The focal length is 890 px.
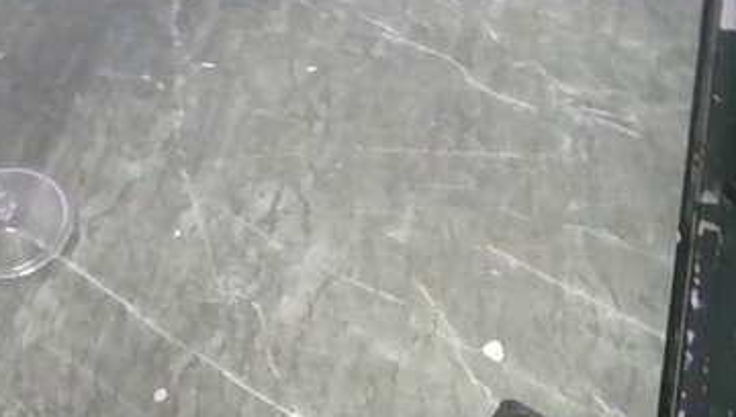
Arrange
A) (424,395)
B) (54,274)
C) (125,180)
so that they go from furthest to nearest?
(125,180)
(54,274)
(424,395)

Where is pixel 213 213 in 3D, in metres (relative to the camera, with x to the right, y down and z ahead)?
(-0.085, 0.003, 0.479)

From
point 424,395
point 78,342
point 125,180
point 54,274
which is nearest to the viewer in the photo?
point 424,395

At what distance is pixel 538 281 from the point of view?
0.430 metres

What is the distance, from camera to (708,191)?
0.448 meters

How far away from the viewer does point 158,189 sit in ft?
1.624

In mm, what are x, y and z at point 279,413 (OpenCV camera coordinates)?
(-42, 95, 401)

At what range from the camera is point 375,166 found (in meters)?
0.485

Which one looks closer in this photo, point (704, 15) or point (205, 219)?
point (205, 219)

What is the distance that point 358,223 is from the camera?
0.463 meters

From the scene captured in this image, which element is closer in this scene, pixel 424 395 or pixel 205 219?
pixel 424 395

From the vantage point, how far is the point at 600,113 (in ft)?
1.606

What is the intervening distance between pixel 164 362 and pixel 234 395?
4.2 centimetres

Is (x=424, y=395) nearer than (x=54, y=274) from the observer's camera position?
Yes

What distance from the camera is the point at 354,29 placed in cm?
55.4

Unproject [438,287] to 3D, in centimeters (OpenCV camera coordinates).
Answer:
(3.3, 3.9, 43.4)

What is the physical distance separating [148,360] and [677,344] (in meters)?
0.247

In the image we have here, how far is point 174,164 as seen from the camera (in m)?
0.505

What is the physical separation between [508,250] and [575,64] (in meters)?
0.129

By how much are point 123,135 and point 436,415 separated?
25.9cm

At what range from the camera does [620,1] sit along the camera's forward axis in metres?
0.540

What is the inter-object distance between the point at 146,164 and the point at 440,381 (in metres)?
0.219

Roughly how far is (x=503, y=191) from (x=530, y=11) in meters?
0.134
